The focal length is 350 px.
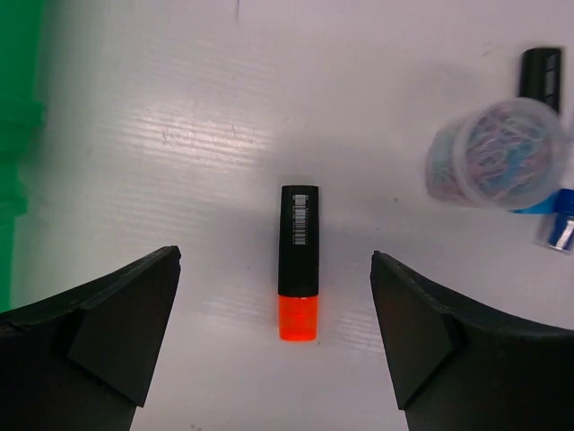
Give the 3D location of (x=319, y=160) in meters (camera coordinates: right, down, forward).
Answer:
(0.022, -0.039, 0.235)

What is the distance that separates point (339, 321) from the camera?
9.93 inches

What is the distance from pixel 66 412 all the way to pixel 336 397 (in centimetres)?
22.2

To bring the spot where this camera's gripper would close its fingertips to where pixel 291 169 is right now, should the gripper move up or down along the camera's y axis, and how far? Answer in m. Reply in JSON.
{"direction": "up", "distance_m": 0.050}

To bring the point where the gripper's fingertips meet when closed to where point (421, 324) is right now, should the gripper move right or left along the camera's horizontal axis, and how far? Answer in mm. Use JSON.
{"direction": "right", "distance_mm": 41}

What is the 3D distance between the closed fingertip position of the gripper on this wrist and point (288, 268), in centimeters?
8.3

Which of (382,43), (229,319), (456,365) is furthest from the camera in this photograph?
(229,319)

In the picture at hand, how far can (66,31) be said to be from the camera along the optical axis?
0.218 m

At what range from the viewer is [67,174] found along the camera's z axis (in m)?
0.231

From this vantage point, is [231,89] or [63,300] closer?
[63,300]

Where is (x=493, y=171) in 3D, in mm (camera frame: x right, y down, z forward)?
(116, -27, 196)

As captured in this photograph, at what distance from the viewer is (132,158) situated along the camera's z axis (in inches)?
9.09

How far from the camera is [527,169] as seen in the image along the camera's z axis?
0.643 ft

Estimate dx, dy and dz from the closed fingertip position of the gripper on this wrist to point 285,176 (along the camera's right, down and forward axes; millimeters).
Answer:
(5, -45, 86)

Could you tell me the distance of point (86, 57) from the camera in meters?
0.221

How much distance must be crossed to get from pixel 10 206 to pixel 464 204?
0.283 metres

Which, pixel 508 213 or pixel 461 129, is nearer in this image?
pixel 461 129

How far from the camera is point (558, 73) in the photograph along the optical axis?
0.721ft

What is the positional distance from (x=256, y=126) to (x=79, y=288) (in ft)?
0.524

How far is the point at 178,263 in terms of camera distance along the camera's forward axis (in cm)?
15.3

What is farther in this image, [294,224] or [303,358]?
[303,358]

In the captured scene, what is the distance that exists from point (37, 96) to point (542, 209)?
33.5 cm

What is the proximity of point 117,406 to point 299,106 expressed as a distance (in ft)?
0.624

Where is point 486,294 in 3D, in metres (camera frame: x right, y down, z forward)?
(0.144, 0.054, 0.252)

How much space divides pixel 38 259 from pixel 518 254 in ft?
1.102

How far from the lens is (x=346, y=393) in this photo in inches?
10.28

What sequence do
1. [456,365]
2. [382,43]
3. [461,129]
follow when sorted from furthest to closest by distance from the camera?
1. [382,43]
2. [461,129]
3. [456,365]
